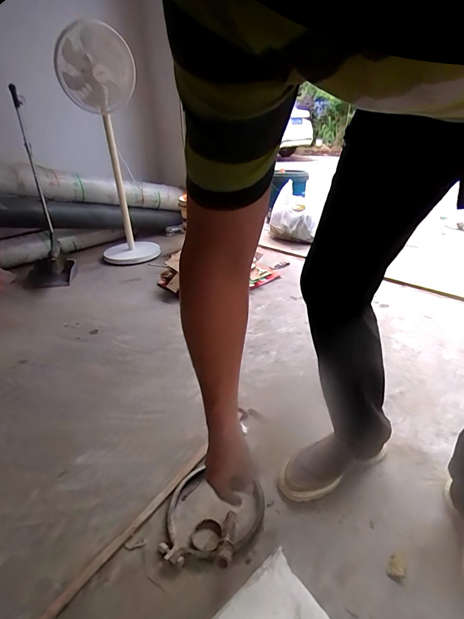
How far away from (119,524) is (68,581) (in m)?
0.11

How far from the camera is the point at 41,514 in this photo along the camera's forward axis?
2.338 feet

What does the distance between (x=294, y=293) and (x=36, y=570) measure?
3.981 ft

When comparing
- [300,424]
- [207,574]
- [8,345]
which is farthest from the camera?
[8,345]

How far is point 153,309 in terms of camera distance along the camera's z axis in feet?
4.54

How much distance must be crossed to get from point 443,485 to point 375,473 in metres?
0.14

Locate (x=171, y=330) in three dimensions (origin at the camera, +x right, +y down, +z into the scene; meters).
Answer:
(-0.217, 0.075, 1.215)

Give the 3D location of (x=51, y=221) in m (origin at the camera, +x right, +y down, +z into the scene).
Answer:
(-0.885, -0.430, 1.651)

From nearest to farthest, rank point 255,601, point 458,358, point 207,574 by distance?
point 255,601 < point 207,574 < point 458,358

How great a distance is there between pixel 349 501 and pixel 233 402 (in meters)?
0.45

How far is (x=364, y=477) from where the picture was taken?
29.46 inches

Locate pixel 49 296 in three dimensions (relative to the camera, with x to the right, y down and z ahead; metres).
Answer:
(-0.822, -0.057, 1.514)

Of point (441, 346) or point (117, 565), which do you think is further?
point (441, 346)

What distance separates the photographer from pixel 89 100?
1454mm

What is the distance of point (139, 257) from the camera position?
1890 mm

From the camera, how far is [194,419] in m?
0.88

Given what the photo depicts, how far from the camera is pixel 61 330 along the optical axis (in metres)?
1.30

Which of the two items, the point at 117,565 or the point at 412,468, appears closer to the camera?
the point at 117,565

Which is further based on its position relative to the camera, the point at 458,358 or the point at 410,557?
the point at 458,358

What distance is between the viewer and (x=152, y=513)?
682 millimetres

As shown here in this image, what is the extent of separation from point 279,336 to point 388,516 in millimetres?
647

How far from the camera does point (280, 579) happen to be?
0.56 metres

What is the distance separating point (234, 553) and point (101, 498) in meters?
0.31
